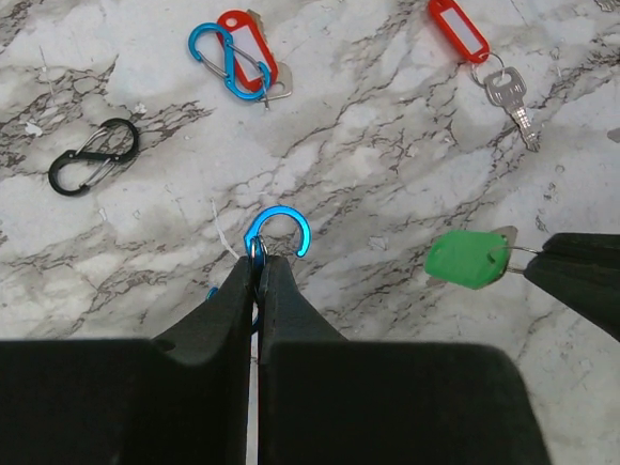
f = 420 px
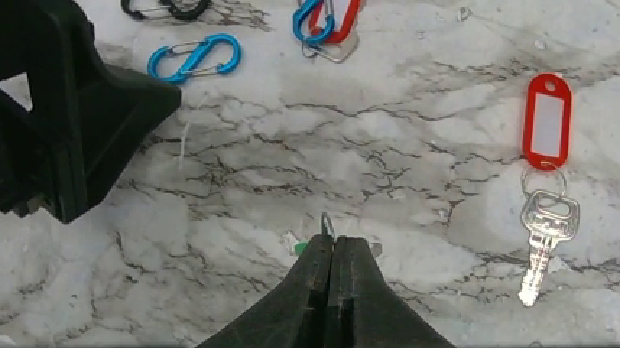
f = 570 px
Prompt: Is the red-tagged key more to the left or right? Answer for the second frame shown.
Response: Right

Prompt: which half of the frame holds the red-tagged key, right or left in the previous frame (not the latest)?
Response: Right

